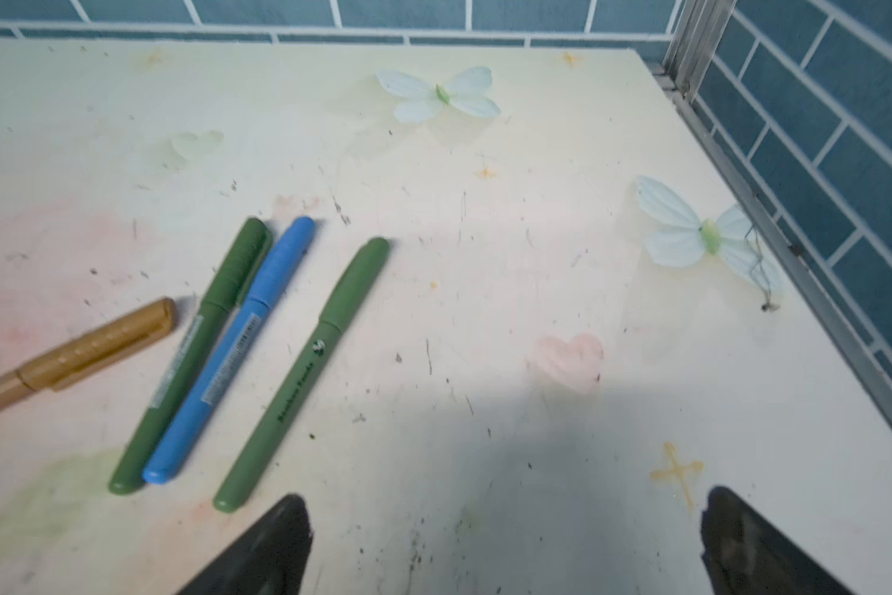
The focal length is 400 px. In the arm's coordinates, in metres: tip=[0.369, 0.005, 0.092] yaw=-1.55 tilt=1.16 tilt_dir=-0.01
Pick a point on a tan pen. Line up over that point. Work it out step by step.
Tan pen: pixel (130, 333)
Spot straight below the gripper: (483, 563)
Offset right in the image ≈ -0.170 m
Offset up in the image ≈ 0.086 m
Image right, in the arm's axes = (cos(yaw), sin(yaw)) = (cos(-1.55), sin(-1.55)) = (0.021, -1.000)
Image up, in the arm's axes = (-sin(yaw), cos(yaw)) = (1.000, 0.021)
Move = offset right × image right + offset up × image up = -0.170 × (0.021, -1.000) + 0.086 × (1.000, 0.021) = (0.082, 0.172) m
New position = tip + move = (0.369, 0.005) + (0.082, 0.172) = (0.451, 0.177) m
Length of the move = √(0.082² + 0.172²) = 0.191 m
Lined up to begin with (within 0.02 m)? 0.191 ≥ 0.02, so no
